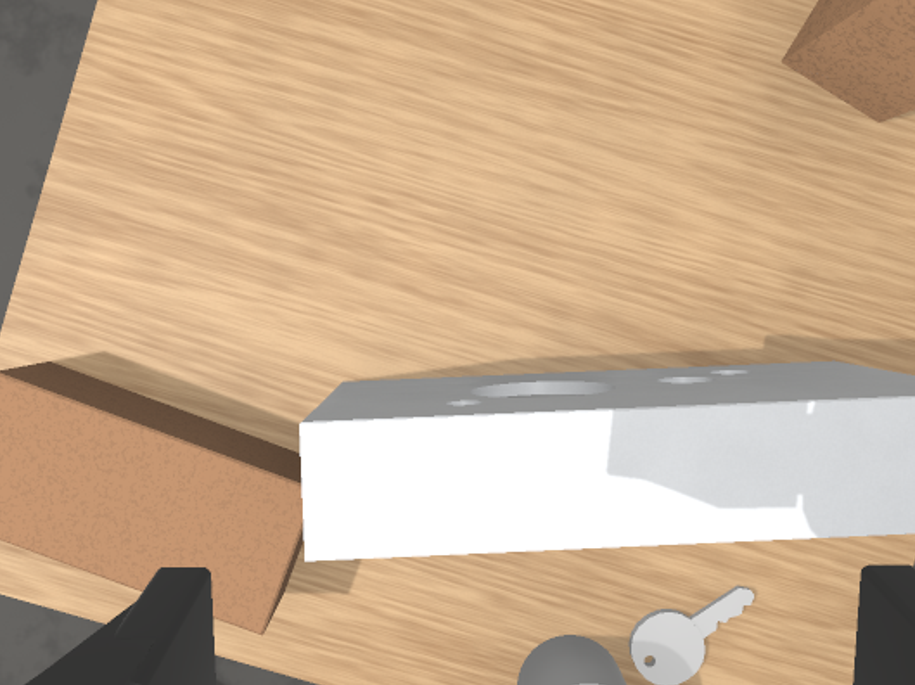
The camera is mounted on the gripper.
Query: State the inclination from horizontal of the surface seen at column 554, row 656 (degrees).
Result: Approximately 90 degrees.
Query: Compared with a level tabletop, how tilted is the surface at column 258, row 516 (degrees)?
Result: Approximately 0 degrees.
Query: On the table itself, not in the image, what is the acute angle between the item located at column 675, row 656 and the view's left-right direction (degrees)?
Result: Approximately 42 degrees.
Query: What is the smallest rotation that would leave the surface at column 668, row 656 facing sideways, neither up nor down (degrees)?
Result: Approximately 90 degrees.
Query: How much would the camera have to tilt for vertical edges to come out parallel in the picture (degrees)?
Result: Approximately 87 degrees.
